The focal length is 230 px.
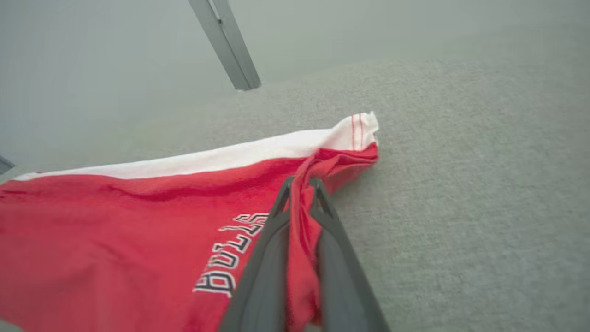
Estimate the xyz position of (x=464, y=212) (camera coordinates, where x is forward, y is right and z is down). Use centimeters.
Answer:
(12.9, 9.7, 2.7)

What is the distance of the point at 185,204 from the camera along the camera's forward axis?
0.164 m

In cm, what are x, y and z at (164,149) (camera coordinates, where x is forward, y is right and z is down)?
(25.7, -14.8, -1.8)

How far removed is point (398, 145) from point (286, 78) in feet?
1.597

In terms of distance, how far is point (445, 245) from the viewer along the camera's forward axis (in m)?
0.121

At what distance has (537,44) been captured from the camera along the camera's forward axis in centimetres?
21.8

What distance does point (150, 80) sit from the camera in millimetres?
597

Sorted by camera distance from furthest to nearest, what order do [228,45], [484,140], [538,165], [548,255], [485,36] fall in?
[228,45], [485,36], [484,140], [538,165], [548,255]

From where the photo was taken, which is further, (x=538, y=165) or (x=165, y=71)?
(x=165, y=71)

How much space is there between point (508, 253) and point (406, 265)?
5.0cm

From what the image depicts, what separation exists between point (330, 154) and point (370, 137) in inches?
1.17

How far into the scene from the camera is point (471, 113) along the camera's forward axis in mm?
175

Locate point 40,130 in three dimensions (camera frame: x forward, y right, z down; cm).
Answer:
(70.7, -83.4, -11.2)

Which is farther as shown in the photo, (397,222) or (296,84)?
(296,84)

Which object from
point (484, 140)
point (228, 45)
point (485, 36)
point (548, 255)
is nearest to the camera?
point (548, 255)

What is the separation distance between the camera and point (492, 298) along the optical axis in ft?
0.334

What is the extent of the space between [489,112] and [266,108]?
204mm

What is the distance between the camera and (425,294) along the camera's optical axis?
10.9cm

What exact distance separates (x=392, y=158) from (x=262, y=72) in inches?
19.99

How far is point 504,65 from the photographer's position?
205mm

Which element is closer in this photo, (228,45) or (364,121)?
(364,121)

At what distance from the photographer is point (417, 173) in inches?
6.01

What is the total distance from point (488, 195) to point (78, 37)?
2.633 feet
